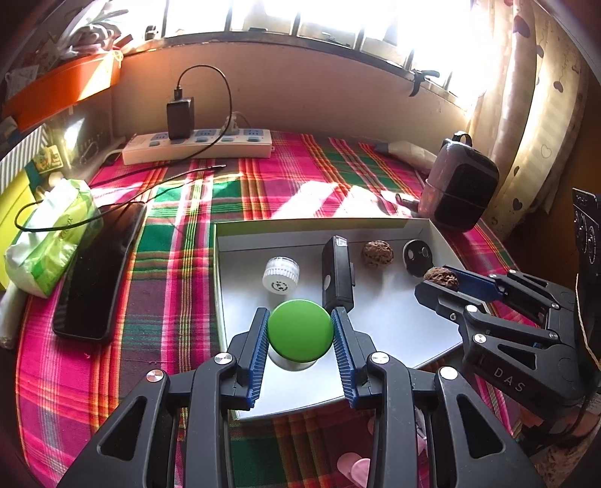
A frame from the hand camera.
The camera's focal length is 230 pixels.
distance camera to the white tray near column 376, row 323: 18 centimetres
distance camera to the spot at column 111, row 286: 15 centimetres
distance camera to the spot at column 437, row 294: 14 centimetres
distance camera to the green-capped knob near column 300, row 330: 11 centimetres
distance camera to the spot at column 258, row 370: 8 centimetres
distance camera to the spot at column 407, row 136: 51 centimetres
